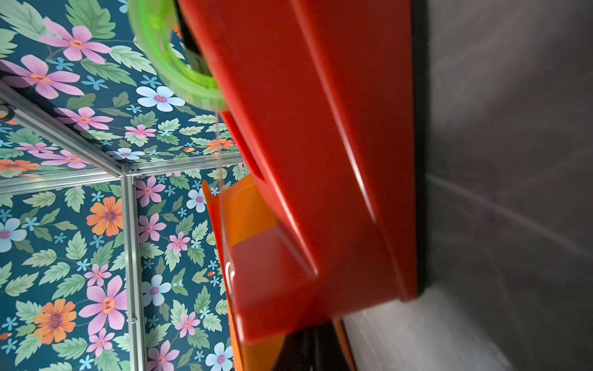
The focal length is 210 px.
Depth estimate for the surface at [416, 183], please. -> I'd say 7.6cm.
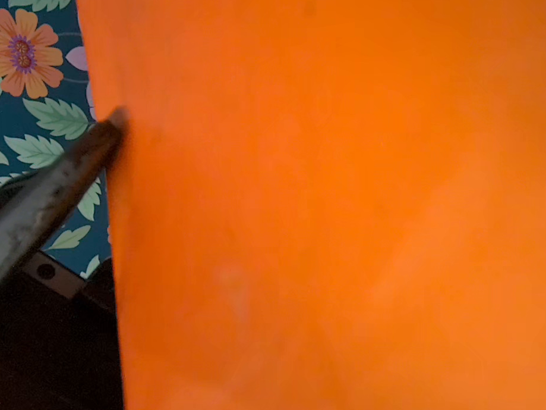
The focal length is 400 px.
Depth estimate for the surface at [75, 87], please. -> I'd say 61.7cm.
